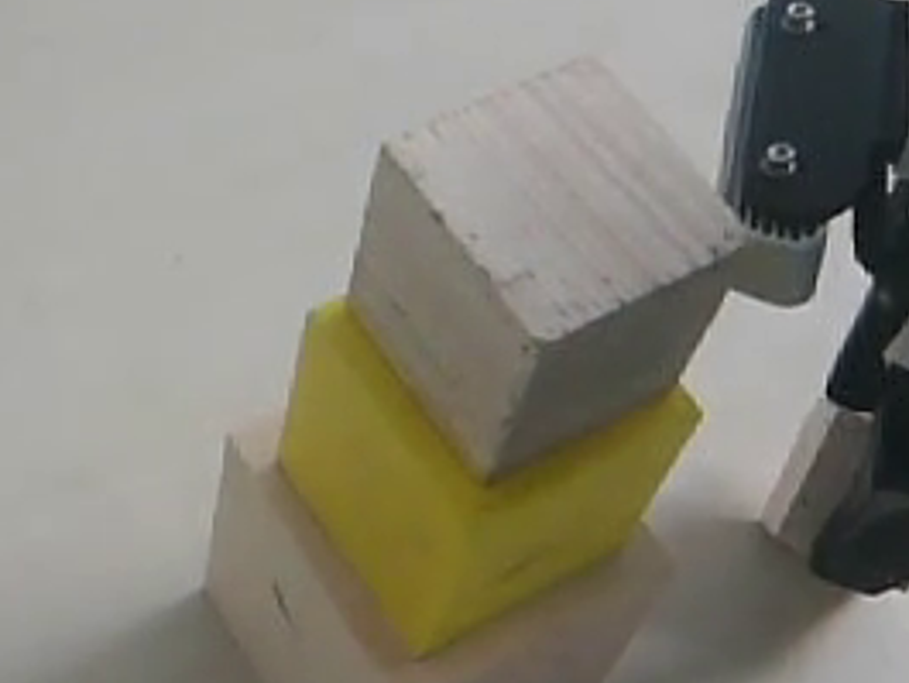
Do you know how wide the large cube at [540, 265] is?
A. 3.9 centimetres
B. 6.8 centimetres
B. 6.8 centimetres

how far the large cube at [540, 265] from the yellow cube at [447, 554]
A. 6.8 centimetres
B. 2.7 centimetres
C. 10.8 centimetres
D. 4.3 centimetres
A. 6.8 centimetres

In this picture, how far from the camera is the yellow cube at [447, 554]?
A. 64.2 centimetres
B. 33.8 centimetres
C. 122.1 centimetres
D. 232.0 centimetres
B. 33.8 centimetres

